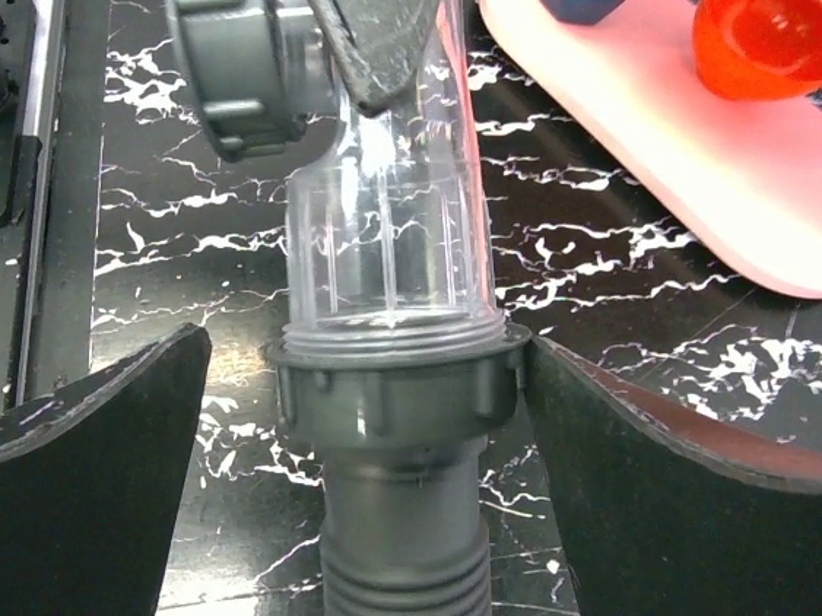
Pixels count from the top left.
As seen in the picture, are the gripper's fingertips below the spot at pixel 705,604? No.
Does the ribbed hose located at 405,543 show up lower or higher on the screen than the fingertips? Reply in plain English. The ribbed hose located at 405,543 is lower in the photo.
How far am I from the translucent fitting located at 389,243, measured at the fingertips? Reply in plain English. Measured at the fingertips, my distance to the translucent fitting located at 389,243 is 35mm.
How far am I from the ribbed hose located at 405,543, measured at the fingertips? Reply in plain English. Measured at the fingertips, my distance to the ribbed hose located at 405,543 is 48mm.
